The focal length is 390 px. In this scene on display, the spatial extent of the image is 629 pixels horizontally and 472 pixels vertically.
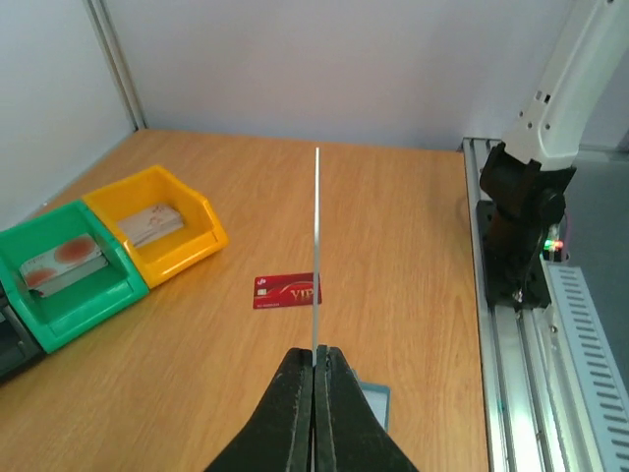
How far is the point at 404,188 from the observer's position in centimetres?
64.5

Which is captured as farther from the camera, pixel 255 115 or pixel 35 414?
pixel 255 115

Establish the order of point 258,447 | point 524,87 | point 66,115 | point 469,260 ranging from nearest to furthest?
point 258,447 < point 469,260 < point 524,87 < point 66,115

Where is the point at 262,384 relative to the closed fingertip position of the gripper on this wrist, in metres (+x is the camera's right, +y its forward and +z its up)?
(-0.051, 0.302, -0.123)

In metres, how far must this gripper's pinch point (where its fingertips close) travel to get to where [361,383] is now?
0.32

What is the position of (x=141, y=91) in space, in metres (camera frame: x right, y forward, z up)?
(-0.379, 0.849, 0.314)

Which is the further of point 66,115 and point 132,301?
point 66,115

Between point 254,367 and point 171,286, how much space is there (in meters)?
0.17

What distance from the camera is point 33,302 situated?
1.485ft

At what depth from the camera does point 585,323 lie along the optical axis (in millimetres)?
425

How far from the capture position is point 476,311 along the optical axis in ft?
1.48

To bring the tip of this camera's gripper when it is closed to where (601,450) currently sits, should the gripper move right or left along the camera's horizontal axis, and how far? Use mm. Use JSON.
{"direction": "right", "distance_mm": 252}

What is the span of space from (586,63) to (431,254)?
0.891 feet

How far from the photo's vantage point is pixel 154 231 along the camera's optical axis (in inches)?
22.32

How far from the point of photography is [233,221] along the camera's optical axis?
0.60m

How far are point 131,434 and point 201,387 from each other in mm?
75

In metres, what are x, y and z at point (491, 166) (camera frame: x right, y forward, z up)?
(0.209, 0.444, 0.077)

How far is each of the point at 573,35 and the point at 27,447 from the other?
63.2cm

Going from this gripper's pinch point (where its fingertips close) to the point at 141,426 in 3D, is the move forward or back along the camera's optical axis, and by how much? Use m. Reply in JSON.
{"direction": "forward", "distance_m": 0.276}

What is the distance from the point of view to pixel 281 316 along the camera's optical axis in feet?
1.52

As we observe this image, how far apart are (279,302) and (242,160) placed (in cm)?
35.9

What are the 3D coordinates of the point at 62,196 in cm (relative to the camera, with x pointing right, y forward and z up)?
(-44.5, 68.2, 6.6)

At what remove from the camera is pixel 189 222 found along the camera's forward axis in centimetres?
57.5

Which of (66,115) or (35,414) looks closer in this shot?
(35,414)

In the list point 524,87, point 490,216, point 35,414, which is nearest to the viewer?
point 35,414

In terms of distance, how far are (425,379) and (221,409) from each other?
20.8cm

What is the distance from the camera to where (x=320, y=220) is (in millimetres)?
592
